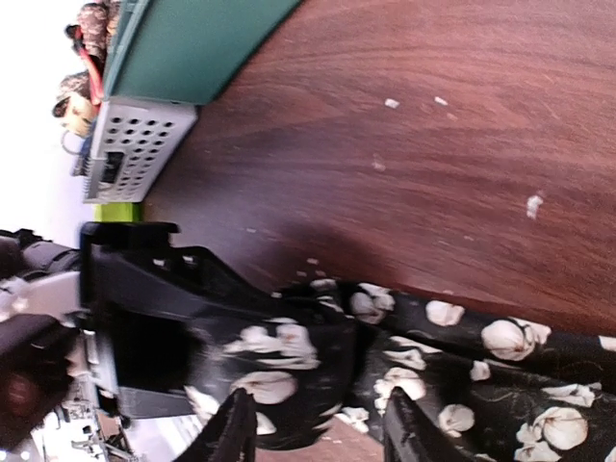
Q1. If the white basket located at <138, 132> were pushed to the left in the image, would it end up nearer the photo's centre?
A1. no

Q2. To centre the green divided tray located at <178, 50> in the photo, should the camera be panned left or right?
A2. left

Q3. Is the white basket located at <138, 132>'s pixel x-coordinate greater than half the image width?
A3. no

